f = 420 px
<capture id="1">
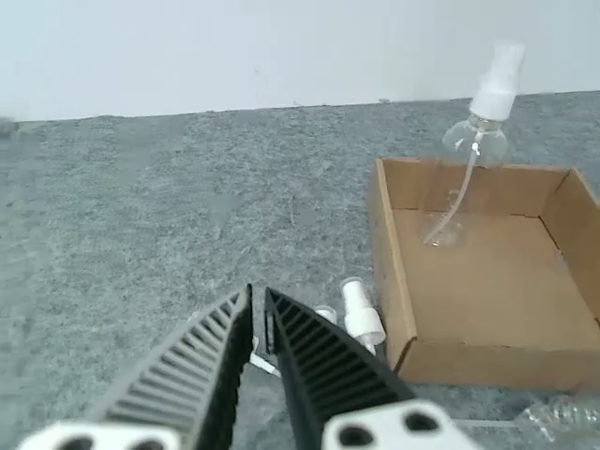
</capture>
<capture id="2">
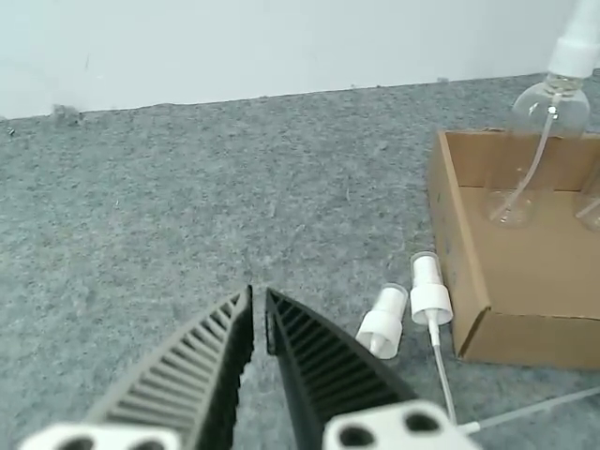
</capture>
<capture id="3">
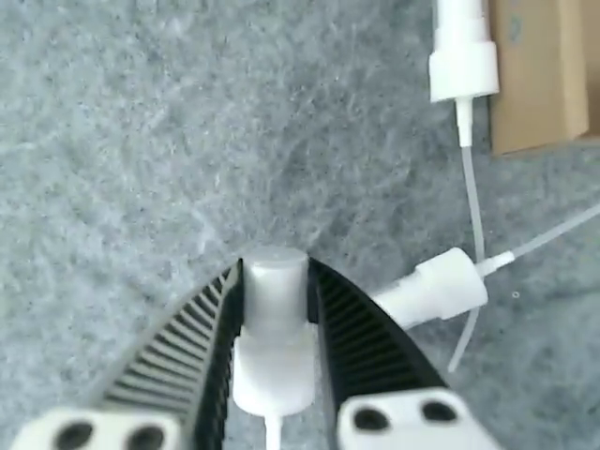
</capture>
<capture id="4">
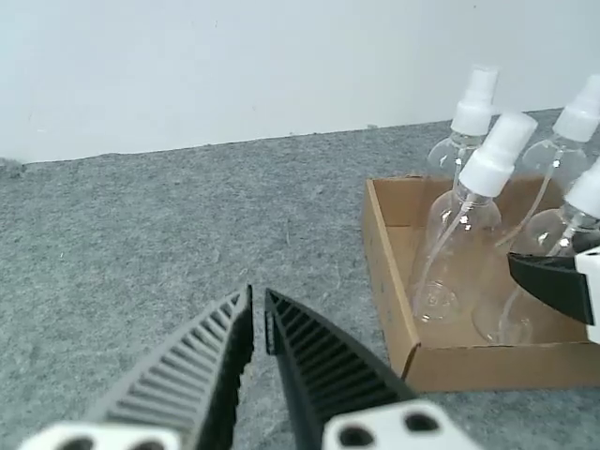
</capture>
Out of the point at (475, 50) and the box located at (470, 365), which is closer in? box located at (470, 365)
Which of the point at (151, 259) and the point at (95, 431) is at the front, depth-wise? point at (95, 431)
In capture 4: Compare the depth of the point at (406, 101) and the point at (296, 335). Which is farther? point at (406, 101)
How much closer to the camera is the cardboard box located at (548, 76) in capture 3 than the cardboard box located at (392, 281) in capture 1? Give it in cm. 14
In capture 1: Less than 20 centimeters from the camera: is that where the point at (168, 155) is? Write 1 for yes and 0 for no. 0
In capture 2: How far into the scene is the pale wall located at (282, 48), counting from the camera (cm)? 44
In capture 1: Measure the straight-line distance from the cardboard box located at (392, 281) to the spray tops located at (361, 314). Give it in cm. 3
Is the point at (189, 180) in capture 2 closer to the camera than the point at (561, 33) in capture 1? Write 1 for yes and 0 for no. 1
